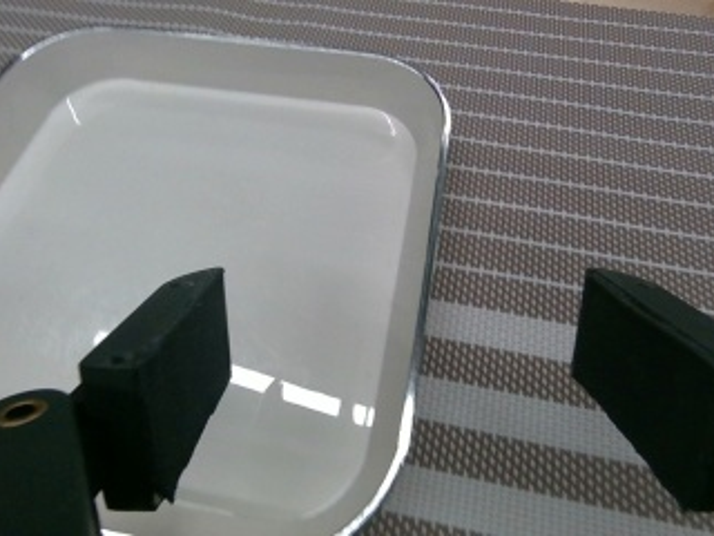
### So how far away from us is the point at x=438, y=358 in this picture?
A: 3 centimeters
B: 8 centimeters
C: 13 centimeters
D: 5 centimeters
C

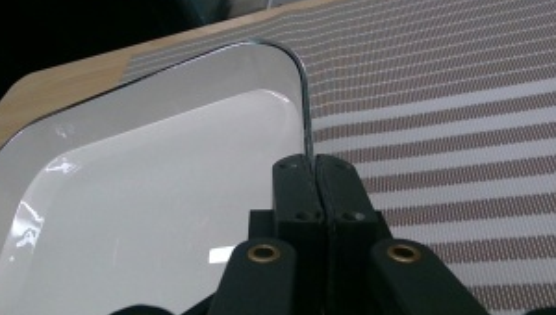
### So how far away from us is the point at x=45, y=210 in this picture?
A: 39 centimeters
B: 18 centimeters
B

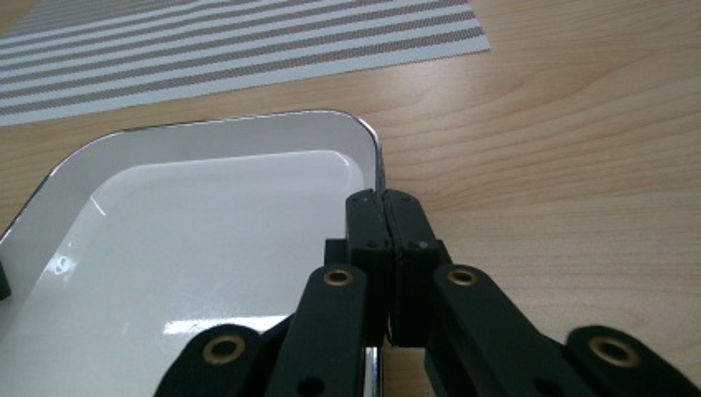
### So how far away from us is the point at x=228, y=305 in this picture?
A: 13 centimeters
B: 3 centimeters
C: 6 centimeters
A

